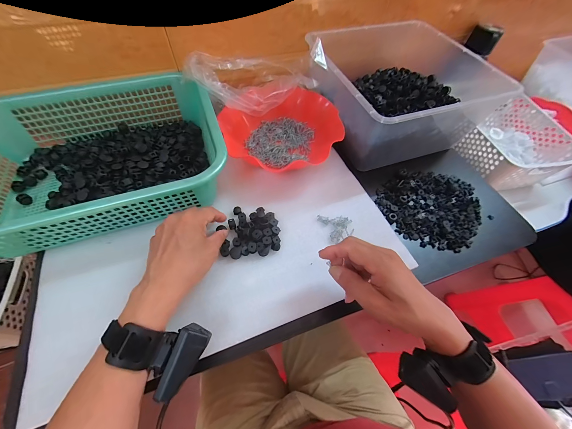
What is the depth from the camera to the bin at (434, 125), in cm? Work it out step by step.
Opposite edges: (318, 88), (521, 88)
Physical size across the view ~ 43.5 cm
Apparent size = 521 - 318 = 203 px
Focal length ~ 240 px
Distance from the camera = focal length * physical size / apparent size = 240 * 43.5 / 203 = 51.4 cm
